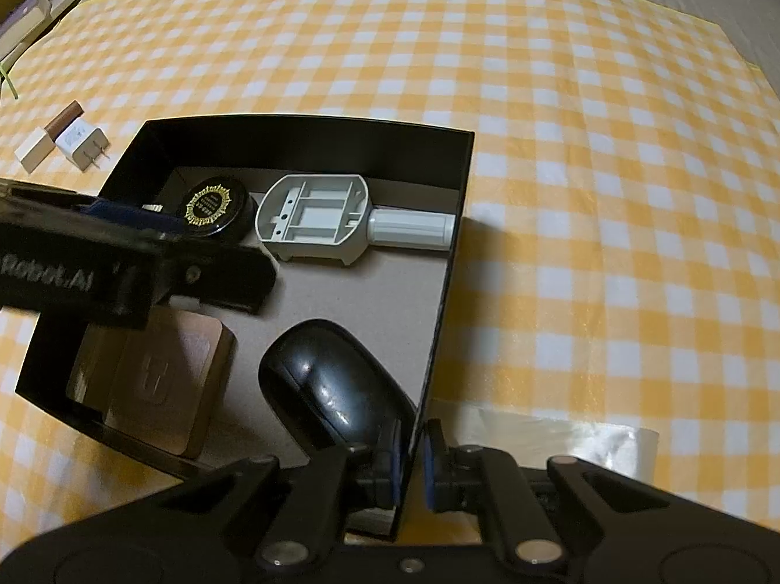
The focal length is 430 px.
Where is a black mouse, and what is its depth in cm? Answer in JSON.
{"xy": [323, 383], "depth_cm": 18.1}
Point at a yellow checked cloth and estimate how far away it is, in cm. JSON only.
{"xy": [650, 273], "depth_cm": 22.8}
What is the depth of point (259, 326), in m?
0.223
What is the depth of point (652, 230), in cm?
23.9
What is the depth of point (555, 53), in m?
0.304
